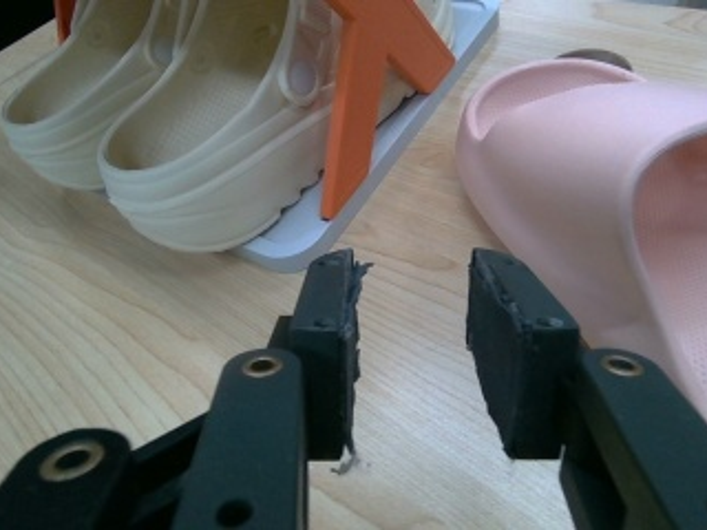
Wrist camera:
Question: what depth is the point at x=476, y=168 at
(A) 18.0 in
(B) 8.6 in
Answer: (B)

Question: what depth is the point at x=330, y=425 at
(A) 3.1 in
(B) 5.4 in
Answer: (A)

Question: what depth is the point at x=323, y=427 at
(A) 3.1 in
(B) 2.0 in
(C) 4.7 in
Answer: (A)

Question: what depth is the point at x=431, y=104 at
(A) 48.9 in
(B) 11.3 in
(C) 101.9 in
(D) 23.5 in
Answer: (B)

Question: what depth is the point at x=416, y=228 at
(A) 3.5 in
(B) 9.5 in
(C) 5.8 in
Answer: (B)

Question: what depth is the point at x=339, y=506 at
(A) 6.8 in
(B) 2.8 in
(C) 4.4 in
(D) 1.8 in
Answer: (A)

